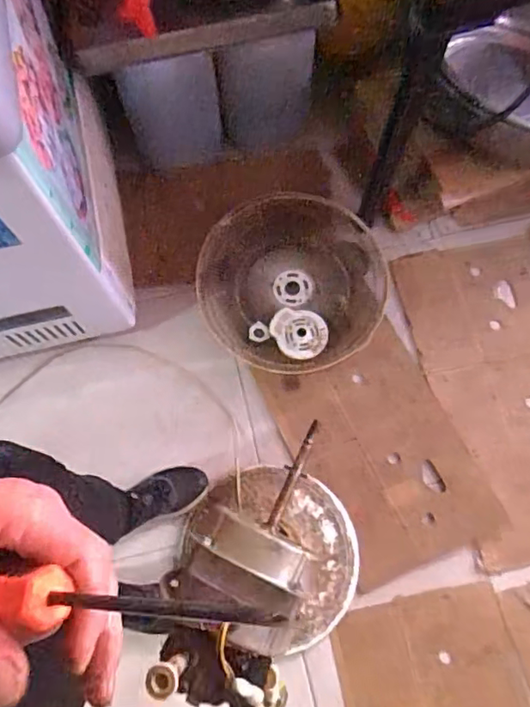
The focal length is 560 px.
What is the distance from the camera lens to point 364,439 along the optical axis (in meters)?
1.314

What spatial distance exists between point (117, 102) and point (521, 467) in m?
1.242

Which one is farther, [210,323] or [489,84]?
[489,84]

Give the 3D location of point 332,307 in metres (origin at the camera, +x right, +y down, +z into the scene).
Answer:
(0.158, -0.108, 1.330)

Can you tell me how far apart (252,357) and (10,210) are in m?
0.624

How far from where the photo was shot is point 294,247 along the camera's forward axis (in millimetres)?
1375

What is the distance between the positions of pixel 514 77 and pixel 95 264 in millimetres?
1180

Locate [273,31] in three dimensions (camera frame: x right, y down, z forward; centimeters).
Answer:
(1.8, -66.4, 113.9)

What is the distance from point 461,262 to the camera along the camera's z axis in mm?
1382

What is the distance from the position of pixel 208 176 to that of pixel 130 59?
39.2cm

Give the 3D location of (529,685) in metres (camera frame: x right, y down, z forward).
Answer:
(0.513, 0.643, 1.125)

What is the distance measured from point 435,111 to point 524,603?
105.8cm

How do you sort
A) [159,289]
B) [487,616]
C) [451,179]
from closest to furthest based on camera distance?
[487,616] → [451,179] → [159,289]

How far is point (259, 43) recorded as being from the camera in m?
1.159

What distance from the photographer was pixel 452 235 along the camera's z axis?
1387 millimetres

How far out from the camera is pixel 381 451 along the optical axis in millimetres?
1310

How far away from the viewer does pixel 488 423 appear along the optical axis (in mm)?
1330

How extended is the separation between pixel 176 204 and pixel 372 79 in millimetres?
627

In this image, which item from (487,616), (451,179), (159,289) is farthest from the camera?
(159,289)

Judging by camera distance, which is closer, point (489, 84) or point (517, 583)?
point (517, 583)

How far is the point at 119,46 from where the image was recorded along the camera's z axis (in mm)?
1138

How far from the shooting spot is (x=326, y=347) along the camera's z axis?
1.268 meters

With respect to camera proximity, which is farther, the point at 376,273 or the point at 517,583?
the point at 376,273
